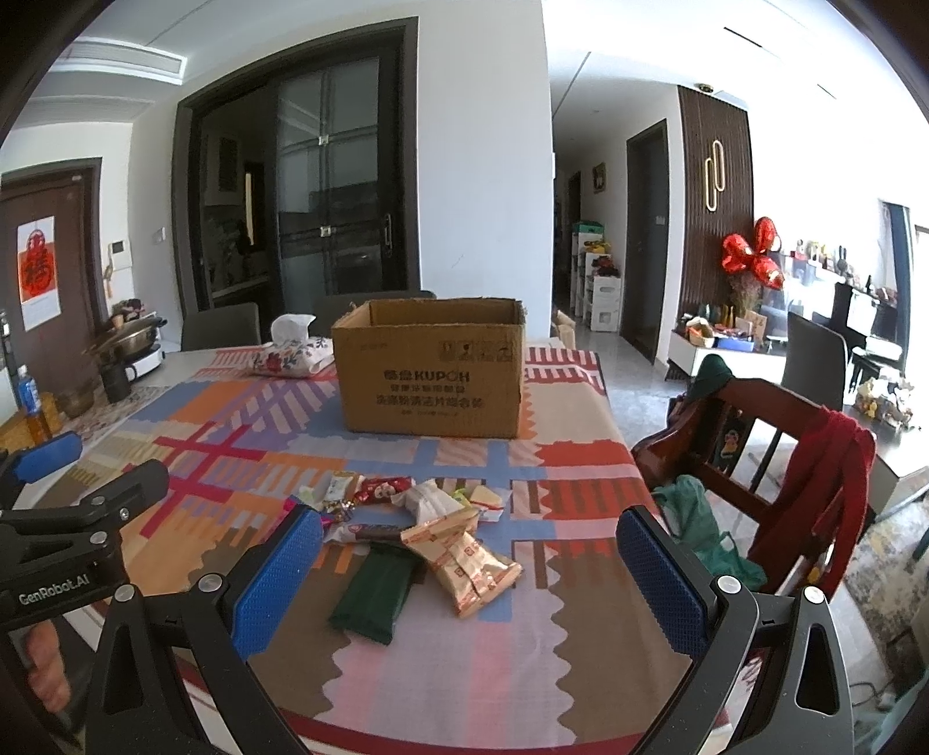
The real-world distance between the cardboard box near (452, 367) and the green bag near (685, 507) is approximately 405 millimeters.
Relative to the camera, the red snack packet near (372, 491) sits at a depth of 343 millimeters.
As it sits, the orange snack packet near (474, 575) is 41 millimeters tall.
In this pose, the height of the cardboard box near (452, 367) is 148 millimeters.
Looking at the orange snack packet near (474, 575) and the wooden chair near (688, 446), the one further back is the wooden chair.
